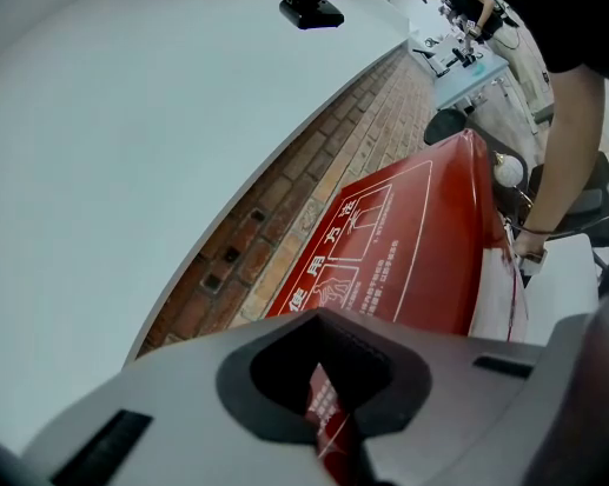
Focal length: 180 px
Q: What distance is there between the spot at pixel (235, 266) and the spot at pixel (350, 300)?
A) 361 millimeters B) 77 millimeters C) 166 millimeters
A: A
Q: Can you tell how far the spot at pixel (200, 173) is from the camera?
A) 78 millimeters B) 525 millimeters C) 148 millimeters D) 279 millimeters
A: D
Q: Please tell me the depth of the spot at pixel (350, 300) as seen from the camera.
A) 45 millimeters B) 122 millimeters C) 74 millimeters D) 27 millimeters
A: B
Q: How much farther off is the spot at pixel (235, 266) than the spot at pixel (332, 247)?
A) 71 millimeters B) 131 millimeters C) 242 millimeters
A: C
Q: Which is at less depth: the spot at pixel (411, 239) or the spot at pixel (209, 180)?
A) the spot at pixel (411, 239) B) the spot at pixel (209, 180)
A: A
